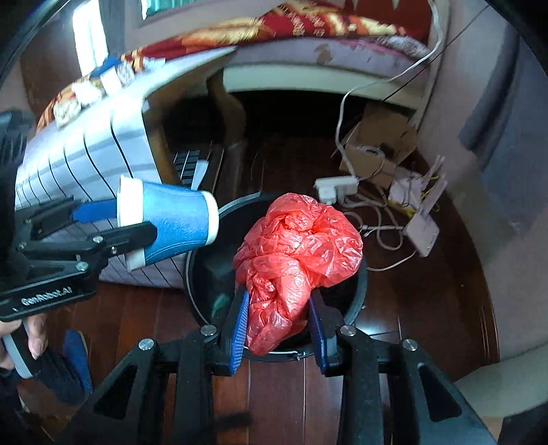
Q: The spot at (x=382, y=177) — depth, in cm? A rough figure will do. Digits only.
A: 64
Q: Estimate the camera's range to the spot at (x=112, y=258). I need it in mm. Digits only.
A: 318
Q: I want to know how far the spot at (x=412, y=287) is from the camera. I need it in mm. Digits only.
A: 477
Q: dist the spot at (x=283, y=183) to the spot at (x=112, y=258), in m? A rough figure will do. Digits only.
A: 0.55
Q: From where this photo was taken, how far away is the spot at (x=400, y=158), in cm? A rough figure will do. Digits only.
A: 60
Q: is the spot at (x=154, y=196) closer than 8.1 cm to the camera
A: no
